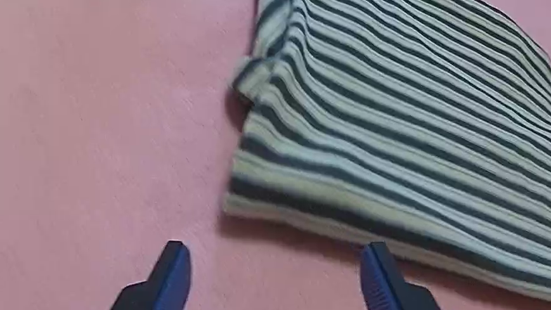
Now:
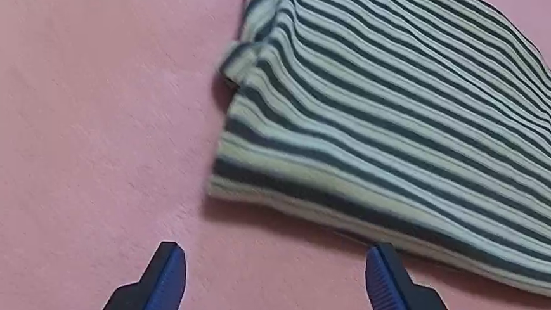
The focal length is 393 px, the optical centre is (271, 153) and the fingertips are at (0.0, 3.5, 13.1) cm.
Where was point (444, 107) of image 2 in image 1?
[455, 116]
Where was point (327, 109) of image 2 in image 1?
[339, 123]
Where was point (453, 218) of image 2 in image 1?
[463, 228]
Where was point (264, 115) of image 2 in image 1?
[279, 131]
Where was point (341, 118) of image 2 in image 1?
[353, 132]
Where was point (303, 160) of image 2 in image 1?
[316, 176]
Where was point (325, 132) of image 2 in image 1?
[337, 147]
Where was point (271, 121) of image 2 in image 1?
[285, 137]
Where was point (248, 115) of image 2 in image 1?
[263, 133]
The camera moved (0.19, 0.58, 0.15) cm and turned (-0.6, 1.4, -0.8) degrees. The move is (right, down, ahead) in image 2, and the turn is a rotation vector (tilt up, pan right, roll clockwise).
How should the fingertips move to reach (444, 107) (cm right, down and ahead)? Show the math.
In image 1: (455, 116)
Lens distortion: too large to triangulate
Depth ~ 27.0 cm
Right of the camera ~ 12.9 cm
Down from the camera ~ -3.4 cm
From the fingertips = (right, down, depth) - fingertips = (12.9, -3.4, 27.0) - (0.0, 3.5, 13.1) = (12.9, -6.9, 13.9) cm
Between the fingers? no
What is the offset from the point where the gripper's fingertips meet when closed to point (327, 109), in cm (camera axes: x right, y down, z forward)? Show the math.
In image 1: (339, 123)
Lens distortion: small
Corrected for the turn = (339, 123) rotated by (0.6, -1.4, 0.8) degrees = (330, 120)
Disparity in y = 120 - 109 = 11 px
Pixels from centre = 120 - 153 = -33 px
Depth = (focal length * move down - pixels from centre * move ahead) / disparity = (393 * 0.58 - (-33) * 0.15) / 11 = (227.94 - (-4.95)) / 11 = 232.89 / 11 = 21.2 cm
Right of the camera = (x - centre x) * depth / focal length = (327 - 271) * 21.2 / 393 = 3.0 cm
Down from the camera = (y - centre y) * depth / focal length = (109 - 153) * 21.2 / 393 = -2.4 cm
From the fingertips = (right, down, depth) - fingertips = (3.0, -2.4, 21.2) - (0.0, 3.5, 13.1) = (3.0, -5.9, 8.1) cm
Between the fingers? no
